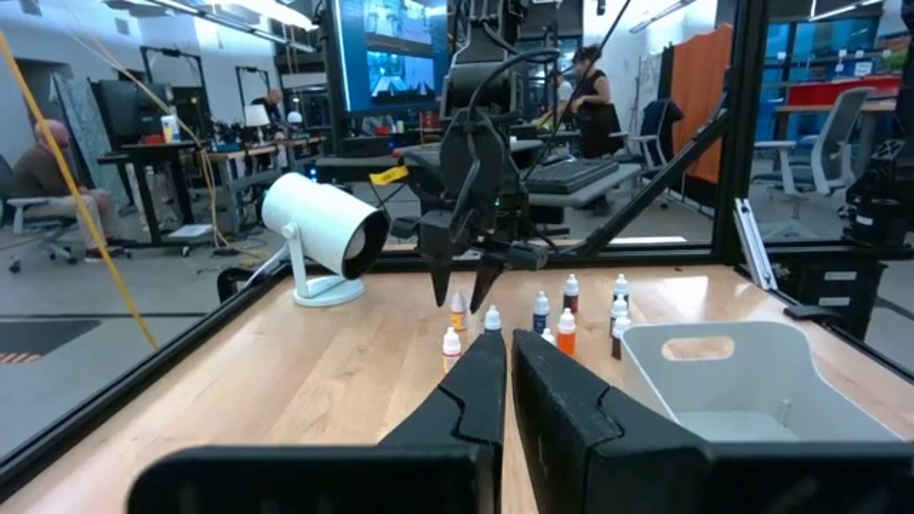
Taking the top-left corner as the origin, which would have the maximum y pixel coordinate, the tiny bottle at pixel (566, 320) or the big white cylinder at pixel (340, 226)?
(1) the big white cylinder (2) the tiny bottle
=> (2) the tiny bottle
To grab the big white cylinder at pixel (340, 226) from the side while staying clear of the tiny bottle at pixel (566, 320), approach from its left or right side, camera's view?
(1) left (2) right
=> (1) left
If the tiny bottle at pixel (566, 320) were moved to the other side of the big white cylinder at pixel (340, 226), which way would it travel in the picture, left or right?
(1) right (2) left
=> (2) left
